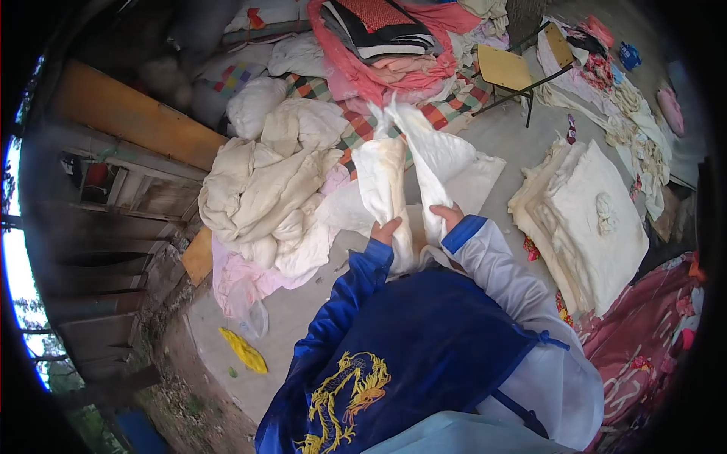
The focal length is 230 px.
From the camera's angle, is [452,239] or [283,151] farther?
[283,151]

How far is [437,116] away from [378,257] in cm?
125.2

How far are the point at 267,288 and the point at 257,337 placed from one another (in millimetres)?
434

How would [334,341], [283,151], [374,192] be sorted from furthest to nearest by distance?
[283,151], [374,192], [334,341]

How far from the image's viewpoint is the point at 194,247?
1792 mm

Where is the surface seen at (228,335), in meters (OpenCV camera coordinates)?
(-1.124, 1.034, 1.577)

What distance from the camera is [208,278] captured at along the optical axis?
179.0 cm

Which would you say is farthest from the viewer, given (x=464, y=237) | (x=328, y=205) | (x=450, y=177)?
(x=328, y=205)

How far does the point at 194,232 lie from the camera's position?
184.0cm

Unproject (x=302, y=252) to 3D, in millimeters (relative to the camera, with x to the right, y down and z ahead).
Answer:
(-378, 247, 1519)

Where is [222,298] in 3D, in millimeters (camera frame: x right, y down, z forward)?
(-1163, 706, 1653)

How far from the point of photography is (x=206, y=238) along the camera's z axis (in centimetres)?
175.6

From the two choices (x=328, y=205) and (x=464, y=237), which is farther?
(x=328, y=205)

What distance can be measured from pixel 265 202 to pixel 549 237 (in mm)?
1636

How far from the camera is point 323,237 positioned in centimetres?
150.8

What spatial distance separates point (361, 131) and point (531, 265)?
1.47 m

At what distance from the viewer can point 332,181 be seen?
1547 mm

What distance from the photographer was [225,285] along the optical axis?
164.3 cm

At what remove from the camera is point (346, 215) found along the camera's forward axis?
1168 millimetres

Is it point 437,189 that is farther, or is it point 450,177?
point 450,177

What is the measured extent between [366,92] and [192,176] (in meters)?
1.53

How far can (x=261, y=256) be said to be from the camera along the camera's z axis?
146.2 centimetres

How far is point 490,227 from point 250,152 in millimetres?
1390
